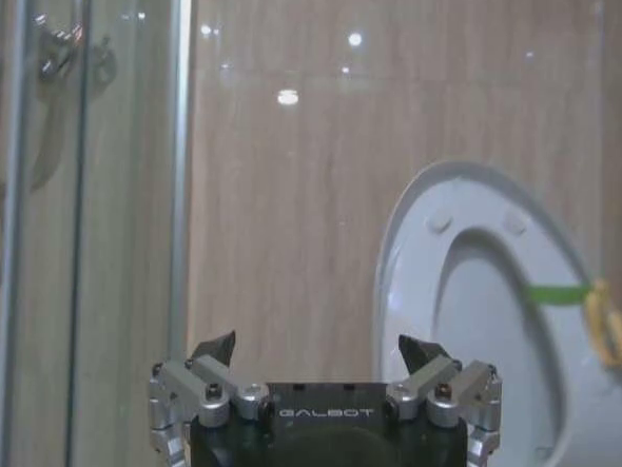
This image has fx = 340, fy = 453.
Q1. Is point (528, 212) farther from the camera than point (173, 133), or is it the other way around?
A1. point (173, 133)

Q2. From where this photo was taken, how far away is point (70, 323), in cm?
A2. About 42.0 cm.

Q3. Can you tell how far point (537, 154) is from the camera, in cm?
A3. Maybe 88.3 cm.

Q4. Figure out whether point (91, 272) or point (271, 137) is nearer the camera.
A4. Going with point (91, 272).

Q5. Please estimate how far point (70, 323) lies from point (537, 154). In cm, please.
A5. It's about 102.3 cm.

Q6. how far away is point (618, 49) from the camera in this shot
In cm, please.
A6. 86.7 cm from the camera.

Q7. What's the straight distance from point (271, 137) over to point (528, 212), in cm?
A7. Best guess: 56.5 cm.

